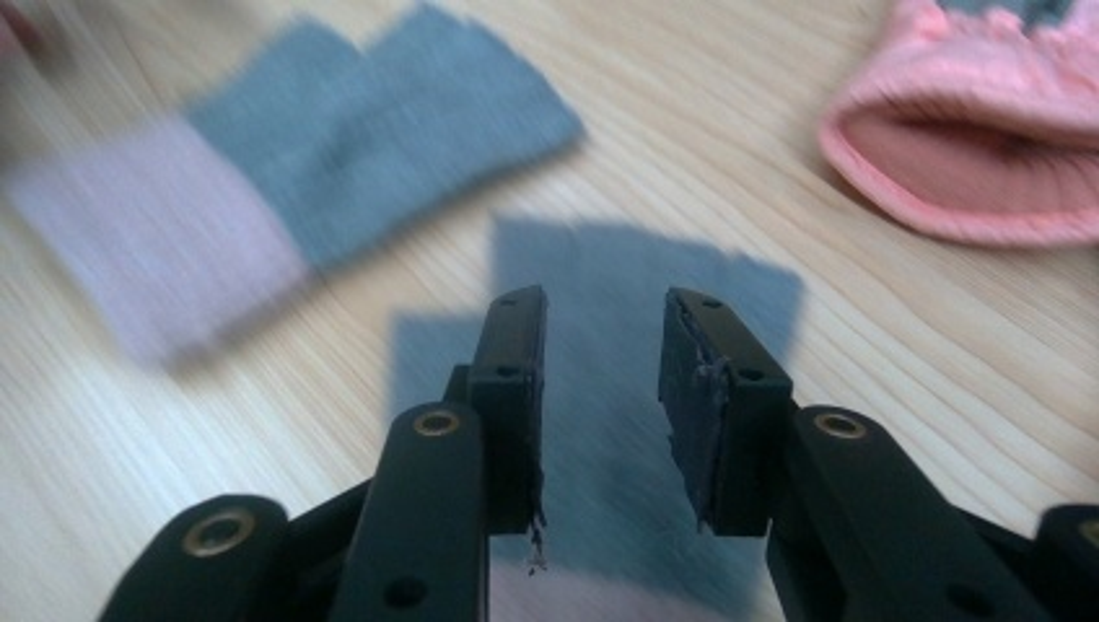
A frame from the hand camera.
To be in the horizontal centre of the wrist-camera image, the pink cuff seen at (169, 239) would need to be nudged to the right.
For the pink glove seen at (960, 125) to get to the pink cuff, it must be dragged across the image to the left.
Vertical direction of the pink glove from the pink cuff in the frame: up
